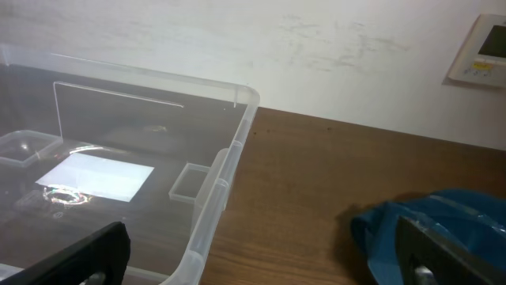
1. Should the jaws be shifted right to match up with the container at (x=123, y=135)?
no
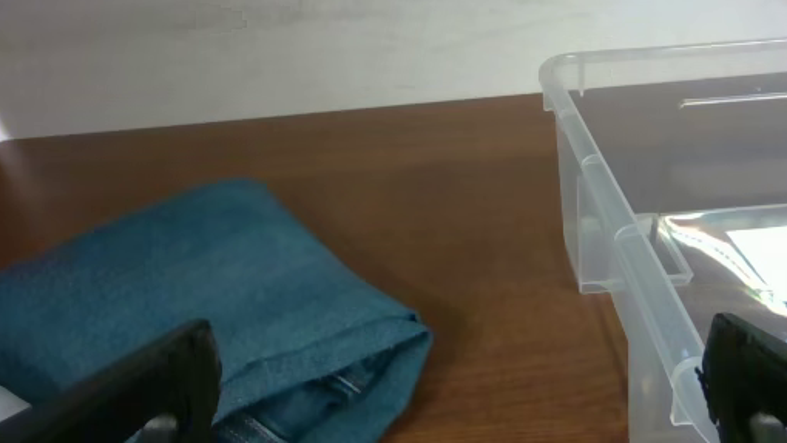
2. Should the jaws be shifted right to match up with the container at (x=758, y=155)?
yes
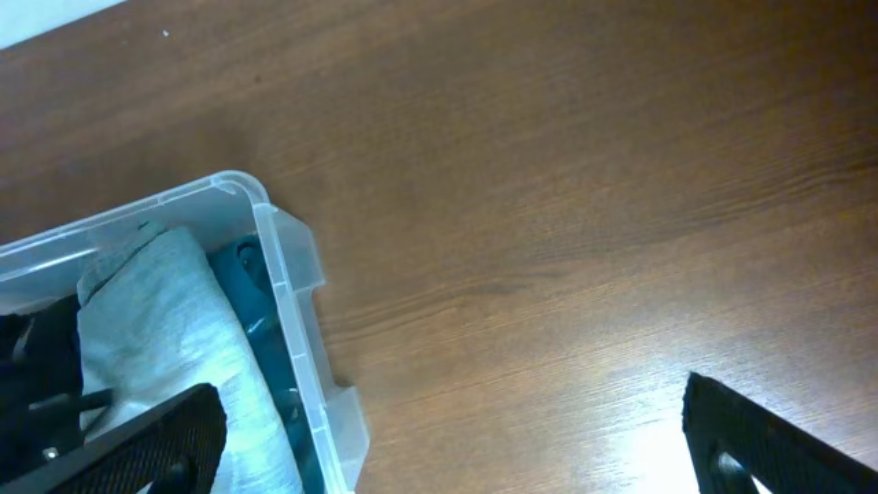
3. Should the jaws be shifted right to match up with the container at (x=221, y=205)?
no
